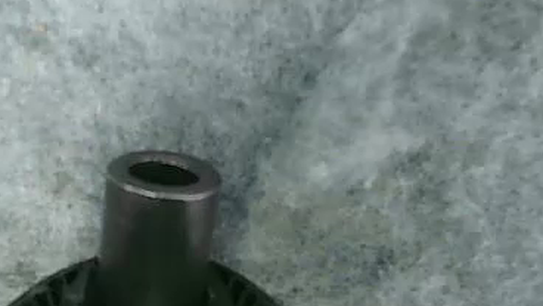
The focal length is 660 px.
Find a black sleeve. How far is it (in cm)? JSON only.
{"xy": [160, 238], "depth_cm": 10.0}
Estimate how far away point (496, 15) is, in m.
0.118
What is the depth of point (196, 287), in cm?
10.6
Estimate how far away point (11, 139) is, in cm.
12.0
